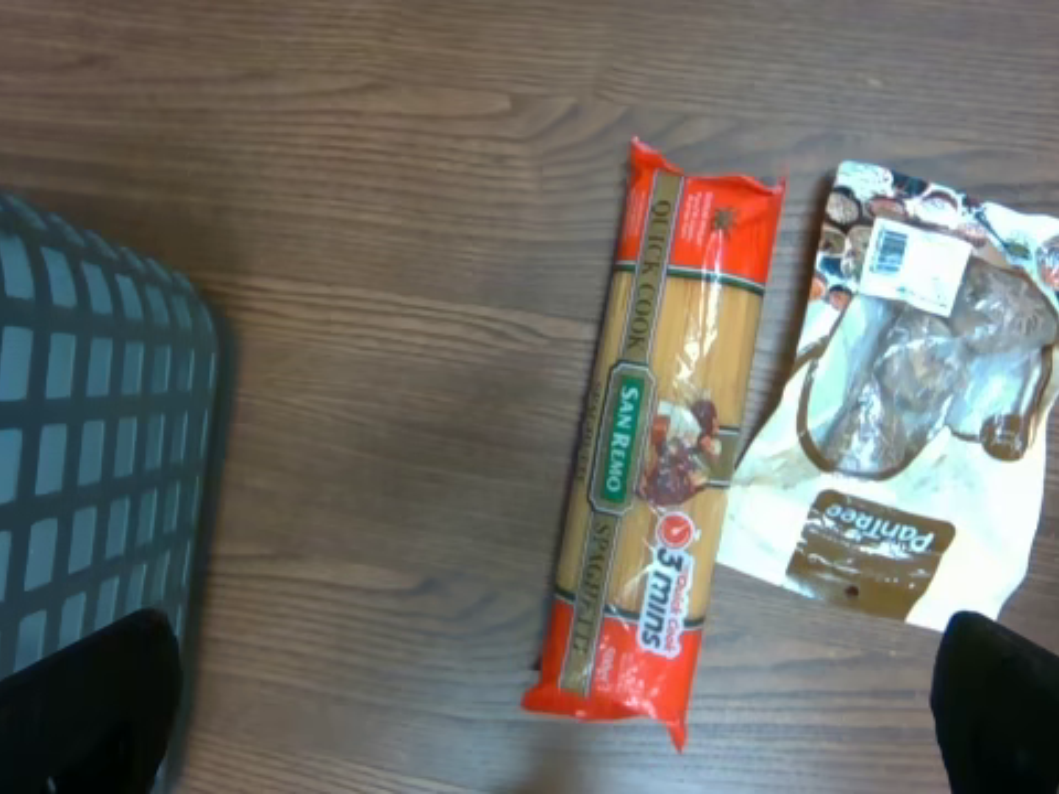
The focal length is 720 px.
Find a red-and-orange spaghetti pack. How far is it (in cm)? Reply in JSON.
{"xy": [658, 451], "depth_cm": 36.9}
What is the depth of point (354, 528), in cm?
42.6
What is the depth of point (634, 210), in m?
0.382
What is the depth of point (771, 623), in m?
0.403
